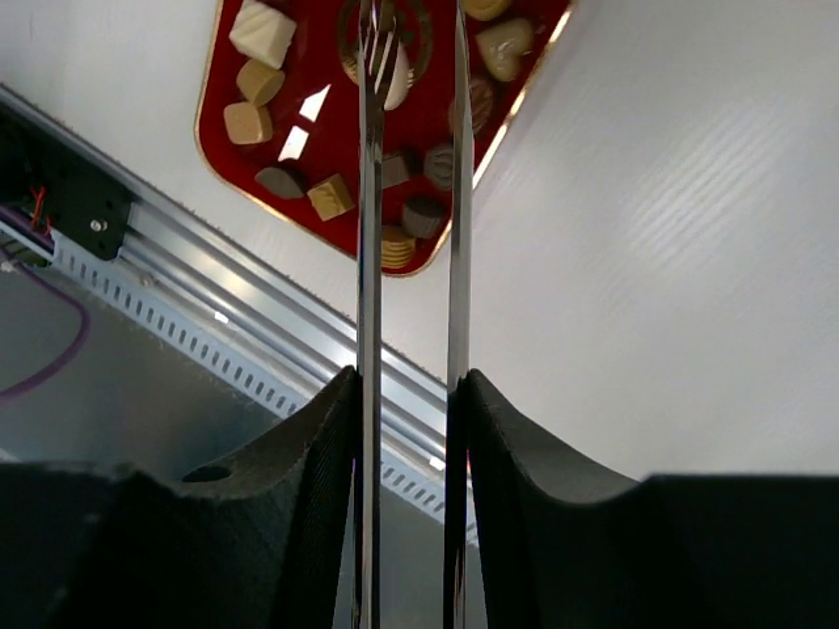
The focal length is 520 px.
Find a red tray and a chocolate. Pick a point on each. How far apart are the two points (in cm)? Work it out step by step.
Red tray: at (417, 123), depth ≈ 28.7 cm
Chocolate: at (424, 212), depth ≈ 29.5 cm
Offset in the image plane ≈ 4.9 cm
Depth offset = 29.5 - 28.7 = 0.8 cm
Total distance = √(offset in the image plane² + depth offset²) = √(4.9² + 0.8²) = 5.0 cm
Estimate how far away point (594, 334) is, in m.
0.324
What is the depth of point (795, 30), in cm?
22.4
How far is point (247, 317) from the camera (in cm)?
39.9
